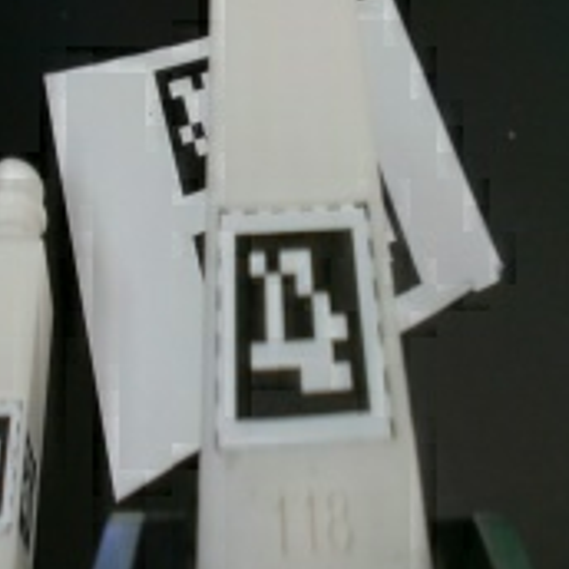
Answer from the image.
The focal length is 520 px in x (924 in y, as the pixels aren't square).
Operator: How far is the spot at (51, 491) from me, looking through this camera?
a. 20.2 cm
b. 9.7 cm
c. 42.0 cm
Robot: a
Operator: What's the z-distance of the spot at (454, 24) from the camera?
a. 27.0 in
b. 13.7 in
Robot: b
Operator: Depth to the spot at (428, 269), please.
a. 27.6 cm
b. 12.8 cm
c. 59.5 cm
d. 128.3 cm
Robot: a
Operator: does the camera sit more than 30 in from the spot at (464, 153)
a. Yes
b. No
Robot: b
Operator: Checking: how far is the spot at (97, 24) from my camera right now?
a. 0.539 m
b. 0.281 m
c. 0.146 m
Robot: b
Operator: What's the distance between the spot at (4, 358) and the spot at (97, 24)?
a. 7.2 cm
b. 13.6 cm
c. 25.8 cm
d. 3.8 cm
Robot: b
